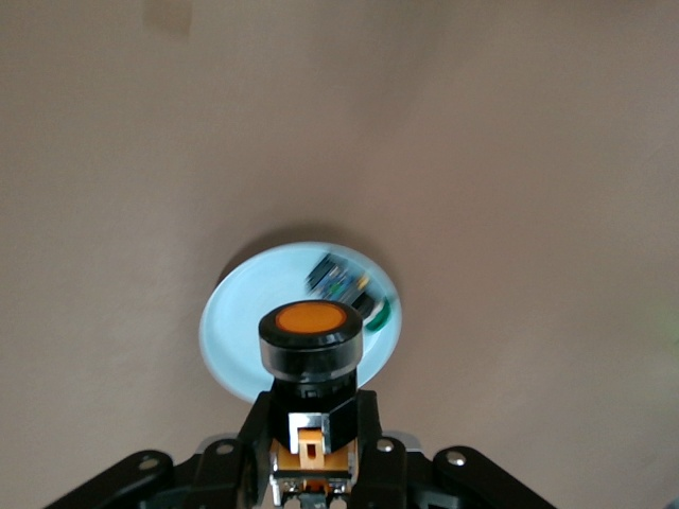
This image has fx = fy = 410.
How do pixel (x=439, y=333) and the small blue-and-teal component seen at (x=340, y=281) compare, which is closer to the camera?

the small blue-and-teal component seen at (x=340, y=281)

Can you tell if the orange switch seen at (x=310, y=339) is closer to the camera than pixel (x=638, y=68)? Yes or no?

yes

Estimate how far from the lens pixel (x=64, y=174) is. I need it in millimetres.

311 mm

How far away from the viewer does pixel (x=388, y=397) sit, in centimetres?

47.0 cm

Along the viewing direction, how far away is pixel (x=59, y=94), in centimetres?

28.8 cm

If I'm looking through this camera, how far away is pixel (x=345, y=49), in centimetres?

30.5 cm

